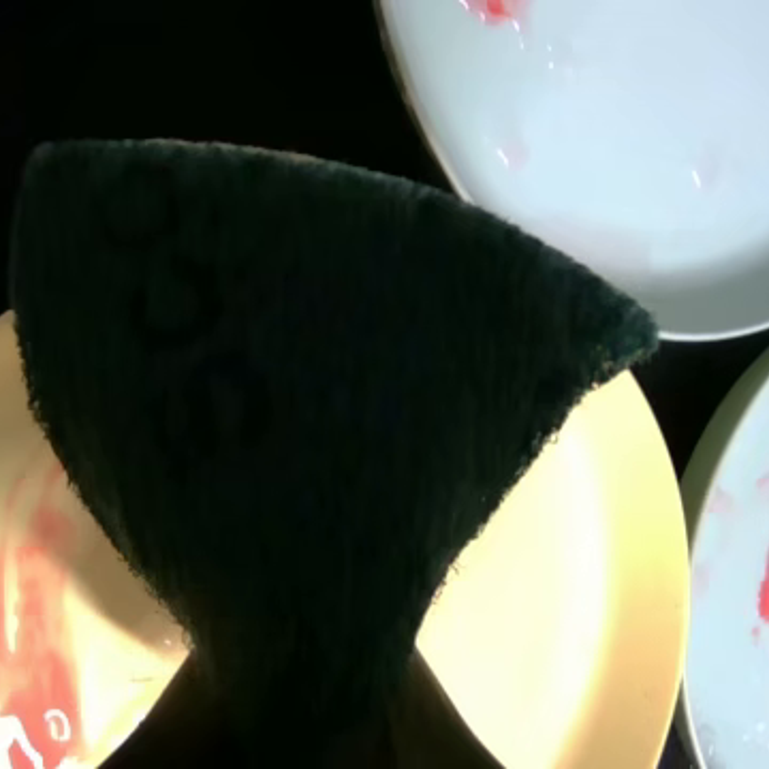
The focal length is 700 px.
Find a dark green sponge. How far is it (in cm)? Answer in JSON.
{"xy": [315, 349], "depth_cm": 5.8}
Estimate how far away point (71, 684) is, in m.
0.133
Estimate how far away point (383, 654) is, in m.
0.063
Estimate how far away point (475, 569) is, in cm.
16.1
